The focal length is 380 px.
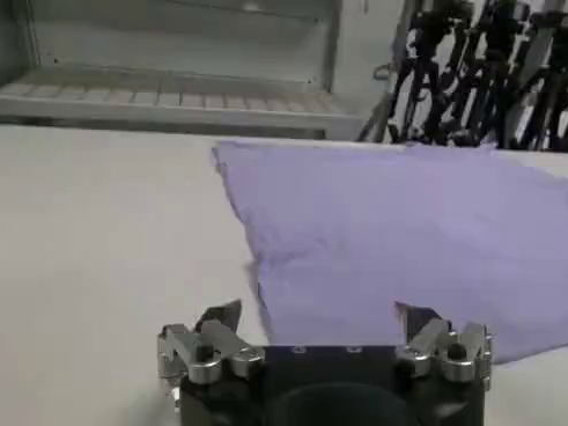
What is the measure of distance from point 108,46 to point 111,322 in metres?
1.16

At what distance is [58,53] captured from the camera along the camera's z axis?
1.16 metres

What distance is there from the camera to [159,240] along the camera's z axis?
1.162 ft

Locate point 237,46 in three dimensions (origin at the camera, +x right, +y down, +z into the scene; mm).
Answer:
(-150, -538, 1249)

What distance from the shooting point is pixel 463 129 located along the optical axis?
50.92 inches

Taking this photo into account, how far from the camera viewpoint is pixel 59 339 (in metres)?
0.25

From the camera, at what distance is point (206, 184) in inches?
18.33

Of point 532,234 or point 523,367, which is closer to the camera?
point 523,367

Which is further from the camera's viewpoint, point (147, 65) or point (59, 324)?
point (147, 65)

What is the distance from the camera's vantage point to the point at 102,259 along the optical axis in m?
0.32

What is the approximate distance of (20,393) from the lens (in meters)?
0.21

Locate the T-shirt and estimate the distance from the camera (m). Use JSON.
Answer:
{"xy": [434, 243], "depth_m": 0.396}

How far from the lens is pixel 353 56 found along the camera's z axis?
4.371 ft

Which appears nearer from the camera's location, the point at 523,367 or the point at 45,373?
the point at 45,373

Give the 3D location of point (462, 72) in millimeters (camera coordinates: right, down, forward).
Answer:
(566, -446, 1195)

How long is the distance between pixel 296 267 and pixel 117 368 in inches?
6.26

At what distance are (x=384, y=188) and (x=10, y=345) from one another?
0.43 m

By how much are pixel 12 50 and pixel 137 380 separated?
1.18 metres
